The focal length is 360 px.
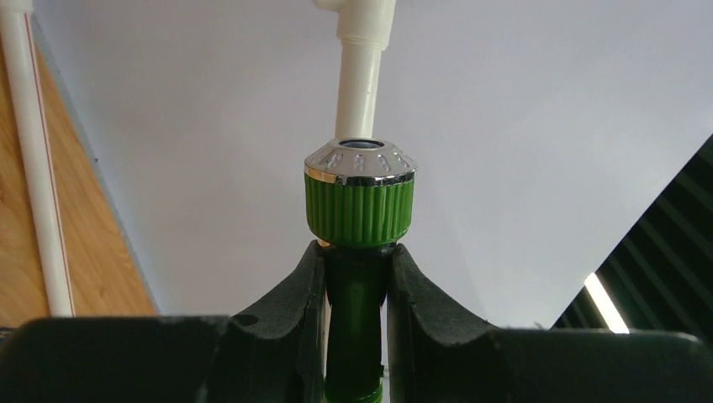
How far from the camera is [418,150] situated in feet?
1.88

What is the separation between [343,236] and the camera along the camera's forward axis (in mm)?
114

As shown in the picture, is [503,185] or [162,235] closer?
[503,185]

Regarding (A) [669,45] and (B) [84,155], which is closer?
(A) [669,45]

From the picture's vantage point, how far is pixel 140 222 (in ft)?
2.19

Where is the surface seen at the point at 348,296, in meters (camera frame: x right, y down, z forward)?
(-0.005, 0.029, 0.117)

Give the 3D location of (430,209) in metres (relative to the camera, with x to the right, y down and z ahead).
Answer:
(0.121, 0.008, 0.650)

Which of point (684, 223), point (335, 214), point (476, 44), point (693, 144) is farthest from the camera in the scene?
point (684, 223)

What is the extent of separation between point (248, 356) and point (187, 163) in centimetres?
60.9

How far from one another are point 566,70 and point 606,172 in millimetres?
214

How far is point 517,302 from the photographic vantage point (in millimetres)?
831

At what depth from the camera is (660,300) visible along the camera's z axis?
5.371ft

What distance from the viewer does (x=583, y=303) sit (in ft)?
7.21

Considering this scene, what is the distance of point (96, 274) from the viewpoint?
1.907 feet

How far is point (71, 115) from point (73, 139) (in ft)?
0.13

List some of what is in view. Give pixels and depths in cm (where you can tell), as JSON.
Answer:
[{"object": "green plastic faucet", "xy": [359, 210], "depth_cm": 11.1}, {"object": "wider white fitting", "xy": [356, 13]}, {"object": "pale grey wall", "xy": [210, 126], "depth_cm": 54.2}, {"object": "red-striped white pipe", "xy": [34, 159], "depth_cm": 42.6}, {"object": "wooden board", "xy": [92, 277], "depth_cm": 57.5}]

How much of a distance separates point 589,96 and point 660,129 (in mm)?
144

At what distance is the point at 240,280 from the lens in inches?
30.53
